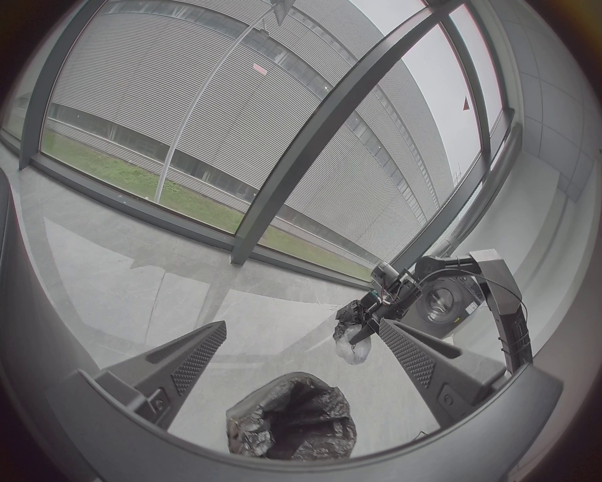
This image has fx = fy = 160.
3D distance between pixel (274, 155) and pixel (382, 249) (centimeters): 113.2
deeper of pixel (444, 317) and pixel (274, 155): pixel (444, 317)
estimated 3D distance, pixel (444, 317) to pixel (442, 235) (centimeters): 80.0
pixel (348, 254) observed depth (centimeters): 117.7
lens-to-pixel (189, 187) distance (centimeters): 59.5
